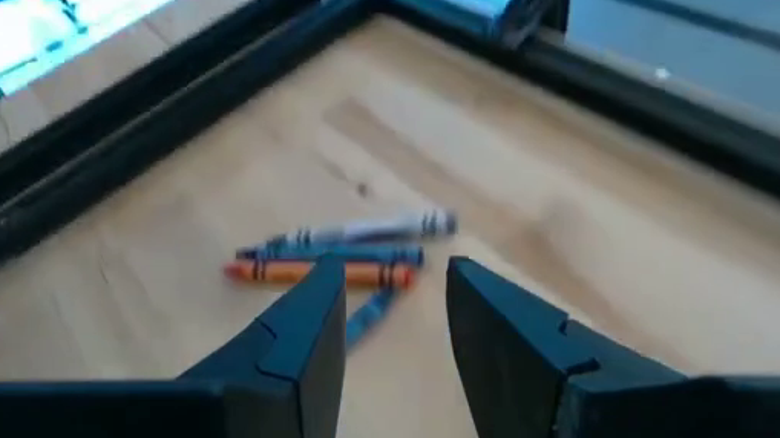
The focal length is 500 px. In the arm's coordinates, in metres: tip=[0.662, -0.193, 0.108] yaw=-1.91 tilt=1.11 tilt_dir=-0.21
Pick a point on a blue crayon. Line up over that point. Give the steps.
Blue crayon: at (282, 251)
Spot straight below the gripper: (450, 419)
Gap right in the image ≈ -0.070 m
Gap up in the image ≈ 0.078 m
Image right, in the arm's axes = (cos(yaw), sin(yaw)) = (cos(-1.91), sin(-1.91)) = (-0.333, -0.943)
Image up, in the arm's axes = (-sin(yaw), cos(yaw)) = (0.943, -0.333)
Move = gap right × image right + gap up × image up = -0.070 × (-0.333, -0.943) + 0.078 × (0.943, -0.333) = (0.097, 0.040) m
Goal = tip + move = (0.662, -0.193) + (0.097, 0.040) = (0.759, -0.153) m
Length of the move = √(0.097² + 0.040²) = 0.105 m
Lined up to begin with (within 0.02 m)? 0.105 ≥ 0.02, so no
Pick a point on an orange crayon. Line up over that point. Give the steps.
Orange crayon: at (368, 274)
Spot straight below the gripper: (450, 419)
Gap right in the image ≈ -0.028 m
Gap up in the image ≈ 0.060 m
Image right, in the arm's axes = (cos(yaw), sin(yaw)) = (cos(-1.91), sin(-1.91)) = (-0.333, -0.943)
Image up, in the arm's axes = (-sin(yaw), cos(yaw)) = (0.943, -0.333)
Move = gap right × image right + gap up × image up = -0.028 × (-0.333, -0.943) + 0.060 × (0.943, -0.333) = (0.066, 0.006) m
Goal = tip + move = (0.662, -0.193) + (0.066, 0.006) = (0.728, -0.187) m
Length of the move = √(0.066² + 0.006²) = 0.066 m
Lined up to begin with (within 0.02 m)? 0.066 ≥ 0.02, so no
